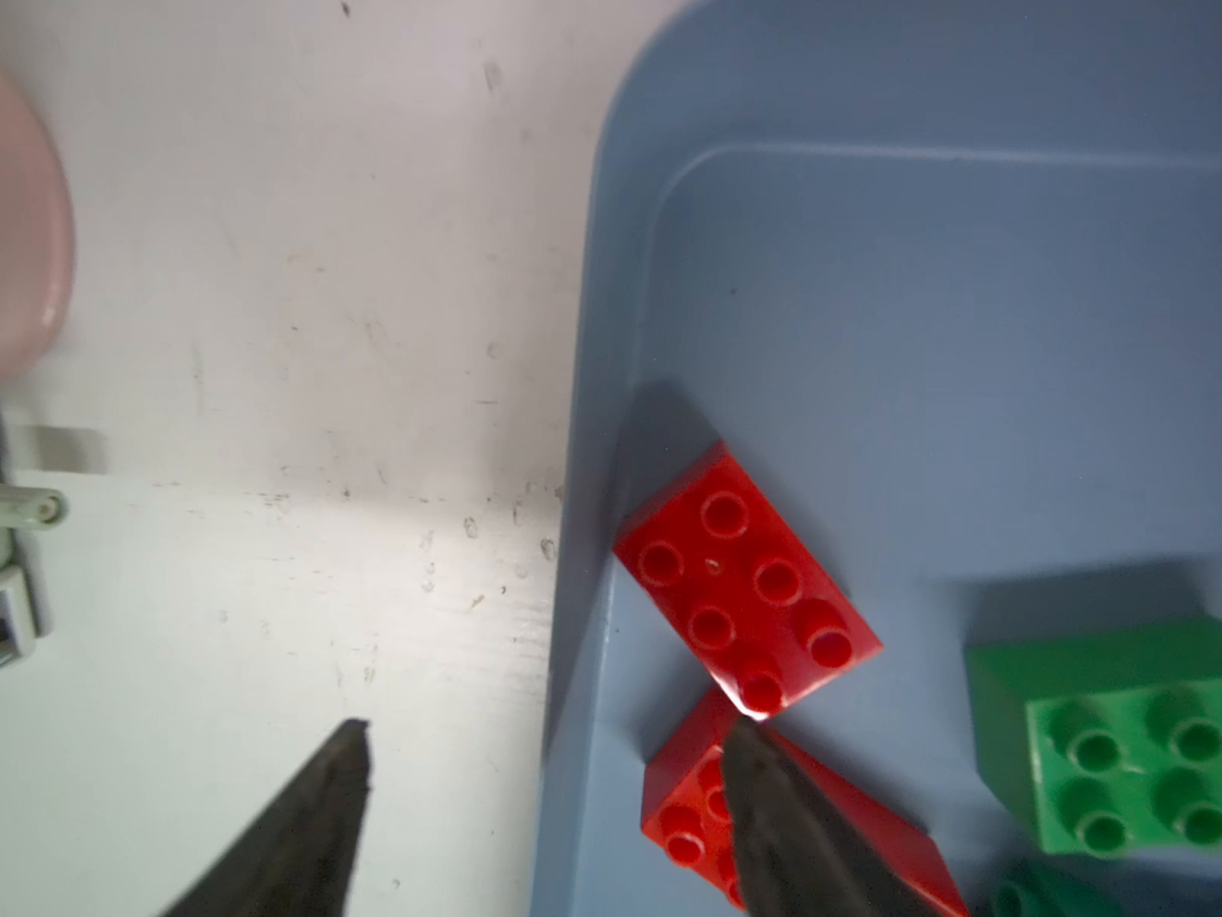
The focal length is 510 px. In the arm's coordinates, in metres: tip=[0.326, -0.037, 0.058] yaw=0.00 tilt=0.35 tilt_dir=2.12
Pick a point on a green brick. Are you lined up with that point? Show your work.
Green brick: pixel (1132, 727)
Spot straight below the gripper: (557, 717)
Error right in the picture ≈ 0.107 m
Error up in the picture ≈ 0.001 m
Picture right, in the arm's axes = (cos(yaw), sin(yaw)) = (cos(0.00), sin(0.00)) = (1.000, 0.000)
Picture up, in the arm's axes = (-sin(yaw), cos(yaw)) = (0.000, 1.000)
Move = error right · picture right + error up · picture up = 0.107 · (1.000, 0.000) + 0.001 · (0.000, 1.000) = (0.107, 0.001) m
New position = tip + move = (0.326, -0.037) + (0.107, 0.001) = (0.433, -0.036) m
Length of the move = √(0.107² + 0.001²) = 0.107 m
Lined up (within 0.02 m)? 0.107 ≥ 0.02, so no
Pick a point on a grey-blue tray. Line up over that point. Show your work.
Grey-blue tray: pixel (938, 256)
Spot straight below the gripper: (557, 717)
Error right in the picture ≈ 0.075 m
Error up in the picture ≈ 0.085 m
Picture right, in the arm's axes = (cos(yaw), sin(yaw)) = (cos(0.00), sin(0.00)) = (1.000, 0.000)
Picture up, in the arm's axes = (-sin(yaw), cos(yaw)) = (0.000, 1.000)
Move = error right · picture right + error up · picture up = 0.075 · (1.000, 0.000) + 0.085 · (0.000, 1.000) = (0.075, 0.085) m
New position = tip + move = (0.326, -0.037) + (0.075, 0.085) = (0.401, 0.048) m
Length of the move = √(0.075² + 0.085²) = 0.113 m
Lined up before moving (within 0.02 m)? 0.113 ≥ 0.02, so no
